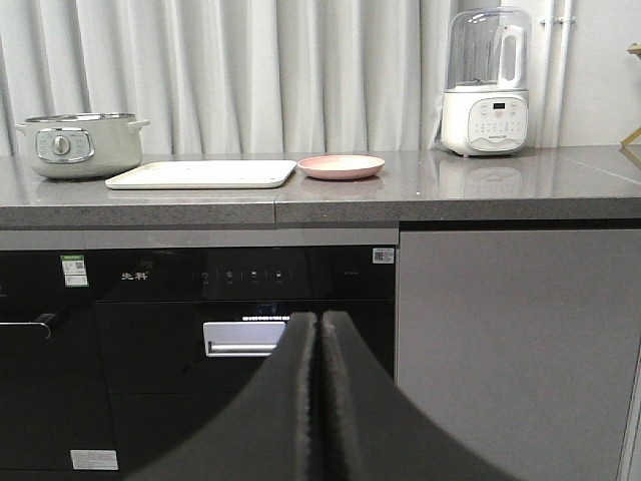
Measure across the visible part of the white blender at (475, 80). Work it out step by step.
True size ≈ 22.0 cm
Edge pixels: (447, 79), (525, 82)
Apparent size = √((525 - 447)² + (82 - 79)²) = 78 px
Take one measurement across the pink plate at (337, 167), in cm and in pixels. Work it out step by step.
True size ≈ 17.9 cm
Edge pixels: (299, 167), (382, 167)
Apparent size = 382 - 299 = 83 px
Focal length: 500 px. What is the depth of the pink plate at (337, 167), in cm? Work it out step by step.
Distance = focal length · true size / apparent size = 500 · 17.9 / 83 = 107.8 cm
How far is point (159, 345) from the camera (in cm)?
101.1
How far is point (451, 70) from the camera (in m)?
1.416
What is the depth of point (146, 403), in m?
1.052
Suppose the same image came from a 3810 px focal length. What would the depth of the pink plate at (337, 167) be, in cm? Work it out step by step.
Distance = focal length · true size / apparent size = 3810 · 17.9 / 83 = 821.7 cm
